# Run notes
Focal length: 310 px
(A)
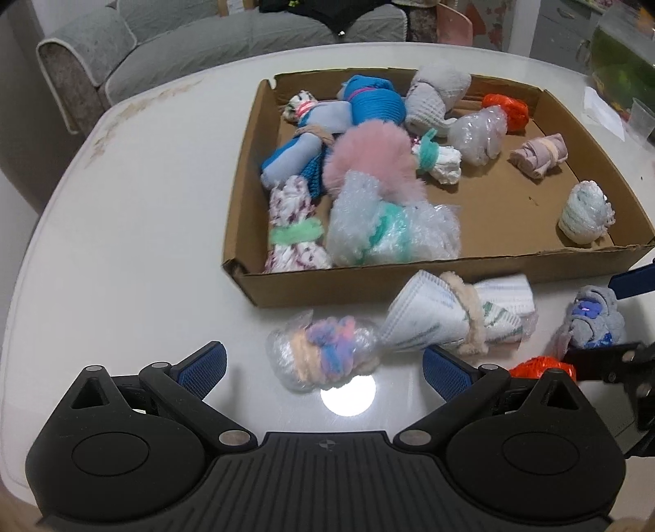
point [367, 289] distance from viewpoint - 15.8 centimetres
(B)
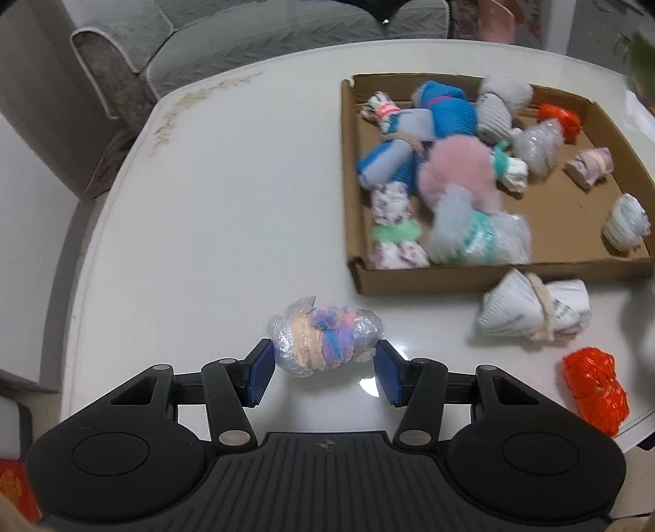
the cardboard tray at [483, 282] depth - 17.5 centimetres
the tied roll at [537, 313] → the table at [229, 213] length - 24.9 centimetres
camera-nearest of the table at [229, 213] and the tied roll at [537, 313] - the tied roll
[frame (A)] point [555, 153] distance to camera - 19.4 centimetres
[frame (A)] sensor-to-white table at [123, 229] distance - 22.5 centimetres
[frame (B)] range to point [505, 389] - 7.7 centimetres
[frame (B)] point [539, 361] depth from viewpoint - 15.8 centimetres
